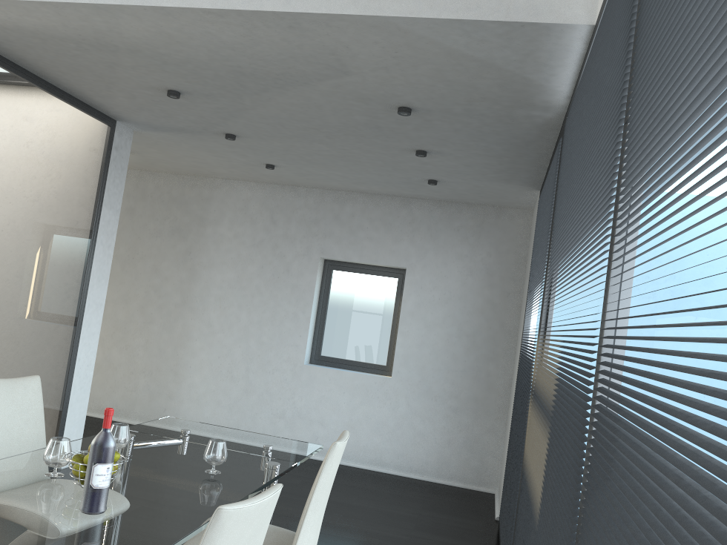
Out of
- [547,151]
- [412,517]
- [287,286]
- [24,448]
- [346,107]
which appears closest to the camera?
[24,448]

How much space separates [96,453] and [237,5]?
191 centimetres

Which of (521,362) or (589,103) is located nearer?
(589,103)

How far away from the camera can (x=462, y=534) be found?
4.80 metres

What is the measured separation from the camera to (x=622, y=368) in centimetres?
118

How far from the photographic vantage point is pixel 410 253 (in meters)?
6.54

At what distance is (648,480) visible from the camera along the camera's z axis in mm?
931

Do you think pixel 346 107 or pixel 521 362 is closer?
pixel 346 107

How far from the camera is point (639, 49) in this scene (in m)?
1.43

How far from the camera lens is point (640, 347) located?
1.08 metres

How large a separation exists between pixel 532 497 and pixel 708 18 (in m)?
2.12

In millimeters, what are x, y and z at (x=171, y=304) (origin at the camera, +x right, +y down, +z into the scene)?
(-2037, 339, 6974)

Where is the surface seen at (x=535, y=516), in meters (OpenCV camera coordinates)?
(0.61, 0.87, 2.35)

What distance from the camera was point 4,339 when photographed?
13.9ft

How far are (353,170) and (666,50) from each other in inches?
182

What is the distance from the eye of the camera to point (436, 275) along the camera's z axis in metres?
6.46

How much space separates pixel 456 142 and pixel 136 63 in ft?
6.73

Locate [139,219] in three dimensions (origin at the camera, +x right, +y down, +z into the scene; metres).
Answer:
(-2.43, -0.57, 7.14)

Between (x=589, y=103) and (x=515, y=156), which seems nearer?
(x=589, y=103)

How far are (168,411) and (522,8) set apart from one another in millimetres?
5630

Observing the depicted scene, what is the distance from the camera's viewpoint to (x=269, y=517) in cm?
184

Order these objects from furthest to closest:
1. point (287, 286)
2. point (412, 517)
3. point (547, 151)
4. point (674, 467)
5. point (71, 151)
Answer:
point (287, 286) > point (412, 517) > point (71, 151) > point (547, 151) > point (674, 467)

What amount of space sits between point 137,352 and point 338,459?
4.91 metres
